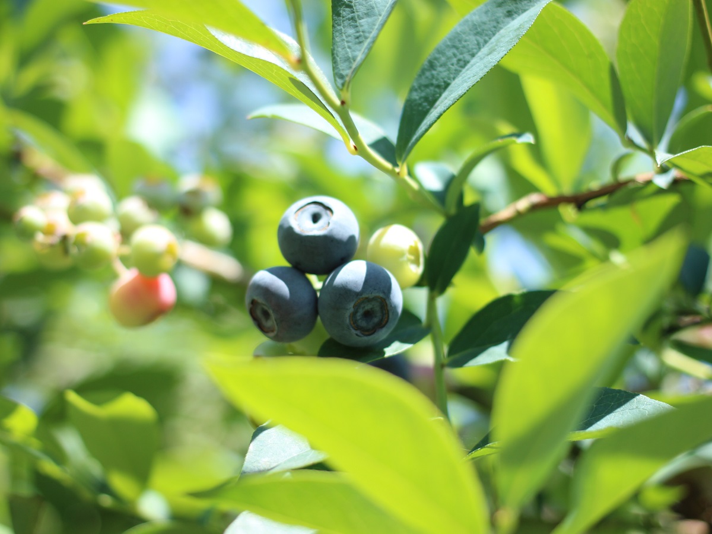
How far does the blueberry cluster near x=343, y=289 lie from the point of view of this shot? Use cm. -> 13.9 centimeters
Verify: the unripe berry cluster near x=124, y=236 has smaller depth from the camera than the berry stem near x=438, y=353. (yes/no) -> No
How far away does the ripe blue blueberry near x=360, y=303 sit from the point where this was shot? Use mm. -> 139 millimeters
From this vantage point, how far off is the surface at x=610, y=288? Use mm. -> 90 millimeters
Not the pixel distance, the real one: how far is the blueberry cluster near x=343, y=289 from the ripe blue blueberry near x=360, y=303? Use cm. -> 0.4 centimeters
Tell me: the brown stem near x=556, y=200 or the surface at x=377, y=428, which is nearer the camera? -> The surface at x=377, y=428
